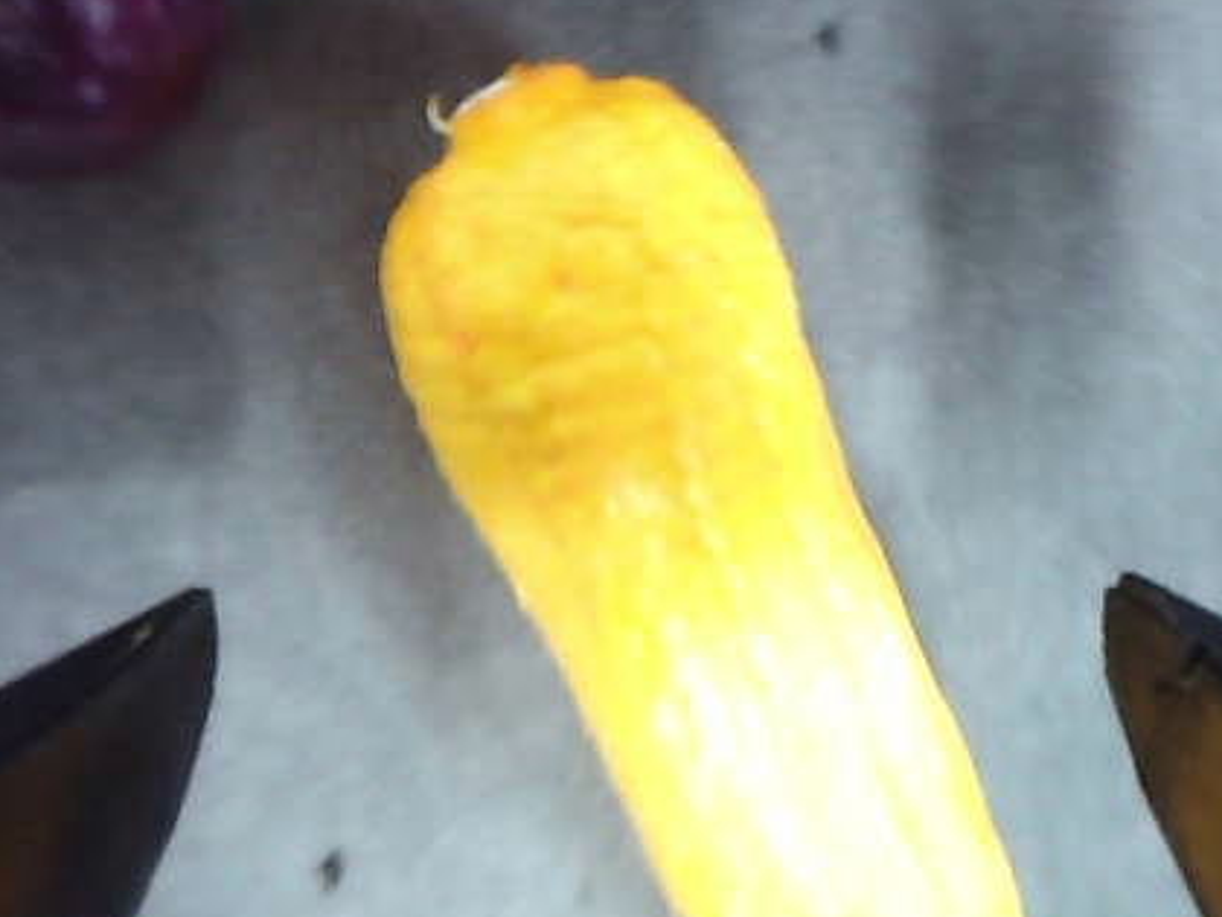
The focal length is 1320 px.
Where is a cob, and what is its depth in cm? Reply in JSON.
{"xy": [673, 563], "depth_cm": 13.8}
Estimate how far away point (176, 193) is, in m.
0.160
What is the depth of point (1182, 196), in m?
0.197
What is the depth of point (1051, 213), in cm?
19.2
